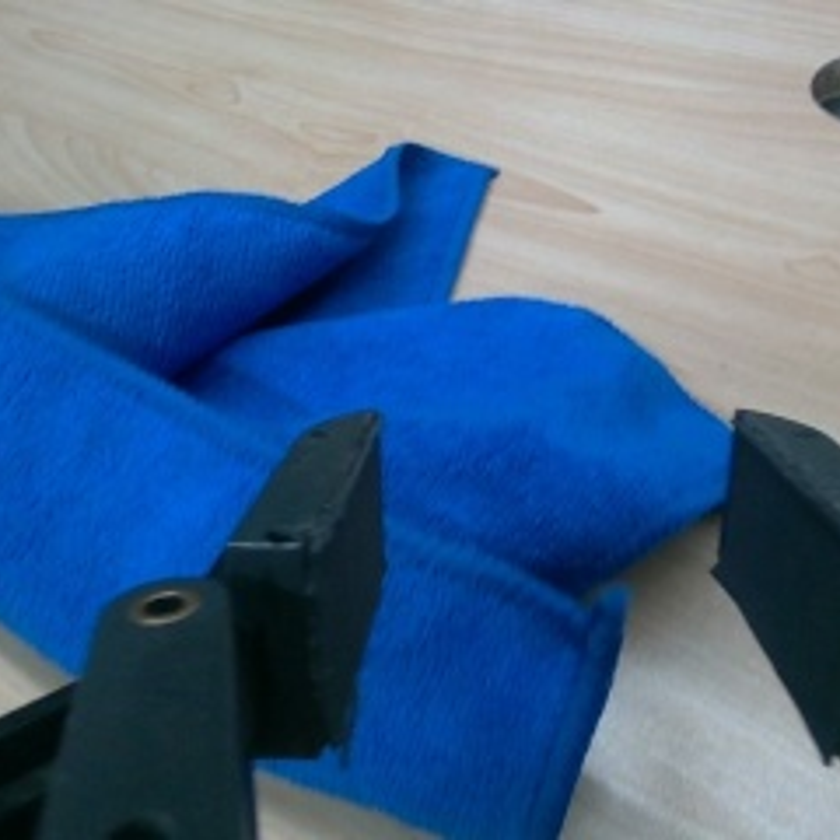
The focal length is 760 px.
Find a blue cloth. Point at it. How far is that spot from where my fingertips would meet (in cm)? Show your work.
Where the fingertips would meet: at (552, 463), depth ~ 11.2 cm
Blue cloth: at (43, 379), depth ~ 17.5 cm
Forward = object depth - fingertip depth = 17.5 - 11.2 = 6.3 cm
Right of the fingertips ~ -11.3 cm
Down from the fingertips ~ -1.6 cm
Total distance = sqrt(forward**2 + right**2 + down**2) = sqrt(6.3**2 + (-11.3)**2 + (-1.6)**2) = 13.0 cm
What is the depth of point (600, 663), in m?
0.136
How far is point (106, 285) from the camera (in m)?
0.196
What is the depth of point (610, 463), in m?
0.175
